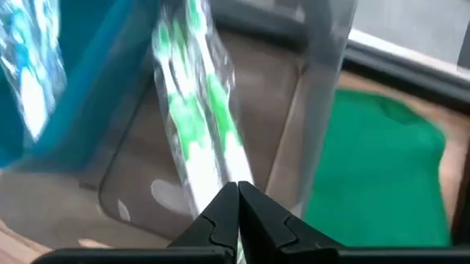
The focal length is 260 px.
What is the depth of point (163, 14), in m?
0.190
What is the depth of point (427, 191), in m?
0.186
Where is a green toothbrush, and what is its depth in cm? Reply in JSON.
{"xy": [186, 112], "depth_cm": 16.6}
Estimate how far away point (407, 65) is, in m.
0.201
